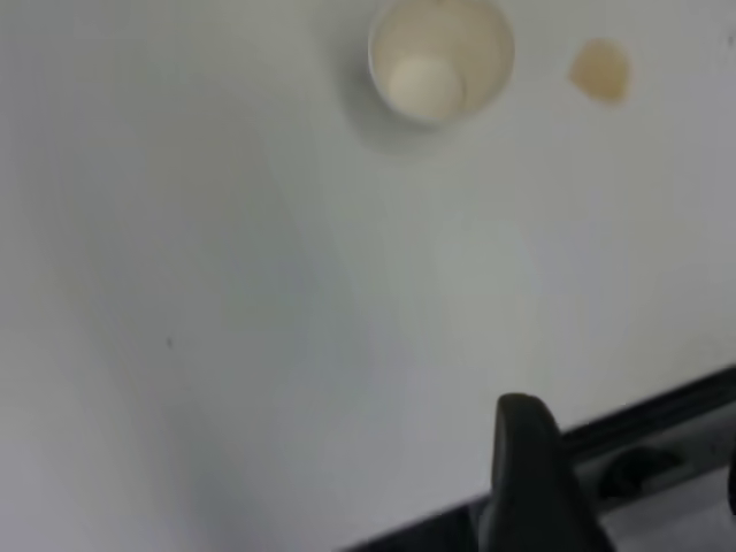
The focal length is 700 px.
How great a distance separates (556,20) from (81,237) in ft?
1.306

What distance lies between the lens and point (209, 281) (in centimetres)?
54.3

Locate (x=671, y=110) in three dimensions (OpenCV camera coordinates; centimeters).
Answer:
(22.5, -13.3, 54.3)

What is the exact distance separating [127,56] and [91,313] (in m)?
0.197

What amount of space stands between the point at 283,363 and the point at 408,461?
4.86 inches

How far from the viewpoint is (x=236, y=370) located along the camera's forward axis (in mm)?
545

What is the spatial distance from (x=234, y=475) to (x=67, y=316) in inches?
6.94

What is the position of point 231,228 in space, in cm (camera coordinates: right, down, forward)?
(-11.1, -4.3, 54.2)

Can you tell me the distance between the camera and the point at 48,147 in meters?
0.540

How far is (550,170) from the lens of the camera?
21.40 inches

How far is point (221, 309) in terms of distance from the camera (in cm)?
54.4

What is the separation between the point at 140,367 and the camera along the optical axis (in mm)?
544

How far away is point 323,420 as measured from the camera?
1.793ft

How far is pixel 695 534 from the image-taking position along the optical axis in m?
1.018

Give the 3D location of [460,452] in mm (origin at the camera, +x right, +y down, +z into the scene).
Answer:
(66, 131, 548)

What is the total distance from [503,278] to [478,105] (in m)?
0.134

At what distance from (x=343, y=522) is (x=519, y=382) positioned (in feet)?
0.573

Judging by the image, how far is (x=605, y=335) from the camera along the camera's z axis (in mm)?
547
